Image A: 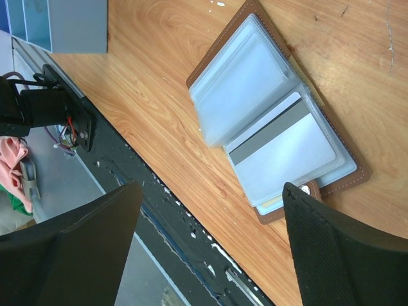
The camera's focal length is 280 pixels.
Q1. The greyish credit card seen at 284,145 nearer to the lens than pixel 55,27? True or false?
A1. true

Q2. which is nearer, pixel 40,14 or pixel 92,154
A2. pixel 40,14

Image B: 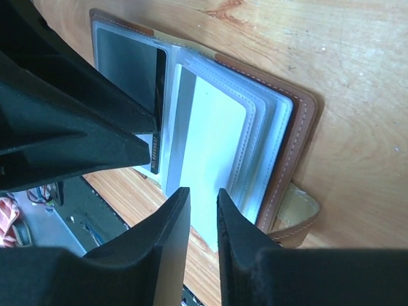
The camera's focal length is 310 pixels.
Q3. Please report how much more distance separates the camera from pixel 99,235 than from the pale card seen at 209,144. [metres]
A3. 0.22 m

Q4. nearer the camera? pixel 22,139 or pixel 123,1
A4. pixel 22,139

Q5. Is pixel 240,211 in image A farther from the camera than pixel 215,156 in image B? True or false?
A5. true

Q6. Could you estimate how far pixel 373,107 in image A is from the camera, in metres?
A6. 0.17 m

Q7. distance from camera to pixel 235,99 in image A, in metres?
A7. 0.22 m

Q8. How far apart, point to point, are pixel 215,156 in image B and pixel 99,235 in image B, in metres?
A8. 0.27 m

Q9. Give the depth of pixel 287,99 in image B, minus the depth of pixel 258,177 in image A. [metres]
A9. -0.10 m

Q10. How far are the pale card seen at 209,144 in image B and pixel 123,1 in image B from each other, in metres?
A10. 0.12 m

